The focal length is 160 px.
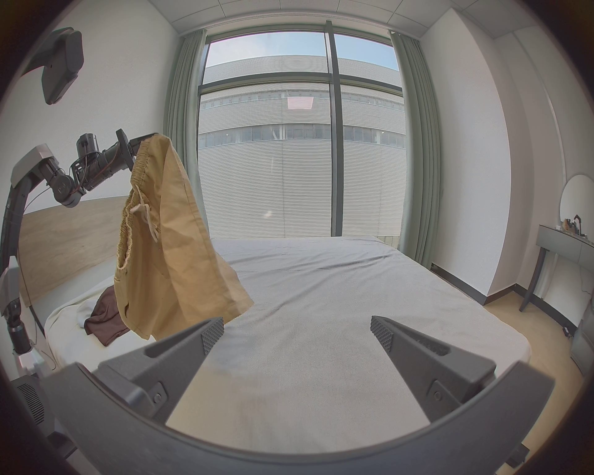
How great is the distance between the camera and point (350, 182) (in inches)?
54.82

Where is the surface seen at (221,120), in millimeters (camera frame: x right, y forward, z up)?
(-754, 1307, 1174)

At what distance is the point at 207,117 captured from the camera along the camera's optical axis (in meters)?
1.29

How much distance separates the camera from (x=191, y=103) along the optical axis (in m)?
1.09

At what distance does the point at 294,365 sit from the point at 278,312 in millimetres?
208

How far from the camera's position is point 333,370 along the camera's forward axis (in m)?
0.30

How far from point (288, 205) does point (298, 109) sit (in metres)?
0.97

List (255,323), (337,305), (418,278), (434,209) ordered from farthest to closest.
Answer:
(434,209)
(418,278)
(337,305)
(255,323)

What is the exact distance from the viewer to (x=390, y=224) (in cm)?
146.7

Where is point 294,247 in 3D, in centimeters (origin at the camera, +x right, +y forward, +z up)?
(-2.1, 119.7, -7.5)

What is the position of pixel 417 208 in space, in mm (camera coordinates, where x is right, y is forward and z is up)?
(1141, 1293, 274)

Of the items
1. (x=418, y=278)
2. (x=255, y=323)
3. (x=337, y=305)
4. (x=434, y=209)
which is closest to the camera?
(x=255, y=323)

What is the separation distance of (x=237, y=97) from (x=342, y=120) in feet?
3.54

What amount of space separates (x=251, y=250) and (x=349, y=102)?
1619 millimetres

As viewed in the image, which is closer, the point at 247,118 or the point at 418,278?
the point at 418,278

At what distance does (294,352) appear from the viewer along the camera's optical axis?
36.1cm

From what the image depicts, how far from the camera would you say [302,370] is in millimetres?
309

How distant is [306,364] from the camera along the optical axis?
1.061ft

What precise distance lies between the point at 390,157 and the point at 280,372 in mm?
1756

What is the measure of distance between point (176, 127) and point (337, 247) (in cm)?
183.0

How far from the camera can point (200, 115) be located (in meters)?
1.28

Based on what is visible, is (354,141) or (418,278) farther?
(354,141)

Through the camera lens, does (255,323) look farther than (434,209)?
No
